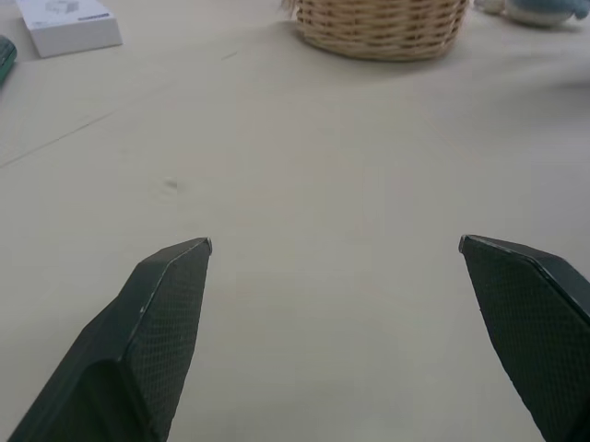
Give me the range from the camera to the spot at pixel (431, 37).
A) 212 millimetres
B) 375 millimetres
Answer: B)
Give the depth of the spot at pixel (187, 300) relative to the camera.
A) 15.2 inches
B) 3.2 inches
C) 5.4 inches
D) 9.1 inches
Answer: B)
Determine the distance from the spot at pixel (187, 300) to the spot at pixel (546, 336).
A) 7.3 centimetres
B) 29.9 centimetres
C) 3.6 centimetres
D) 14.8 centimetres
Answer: A)
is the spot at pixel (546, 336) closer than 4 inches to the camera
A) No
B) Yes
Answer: B)
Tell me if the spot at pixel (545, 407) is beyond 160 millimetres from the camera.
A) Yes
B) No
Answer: B)
